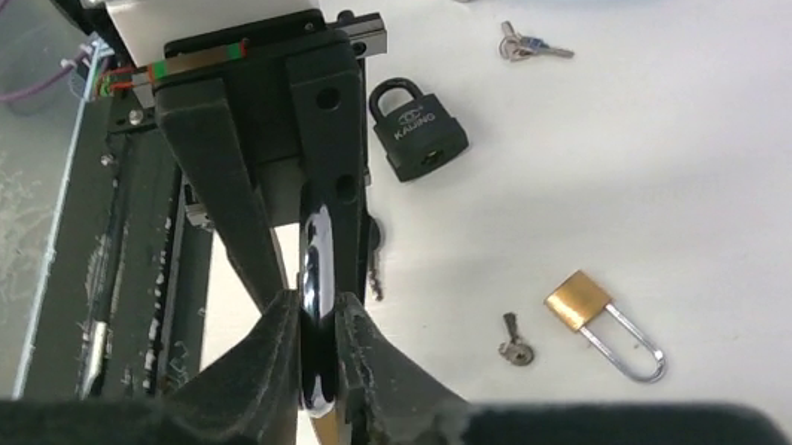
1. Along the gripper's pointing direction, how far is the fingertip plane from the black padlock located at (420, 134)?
23.8 cm
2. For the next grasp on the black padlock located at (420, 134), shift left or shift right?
right
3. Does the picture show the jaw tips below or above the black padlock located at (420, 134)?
below
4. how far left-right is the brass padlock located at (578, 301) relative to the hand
right by 15.4 cm
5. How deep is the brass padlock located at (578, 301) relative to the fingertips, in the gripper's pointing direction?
11.1 cm
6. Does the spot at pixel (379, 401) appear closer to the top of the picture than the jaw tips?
no
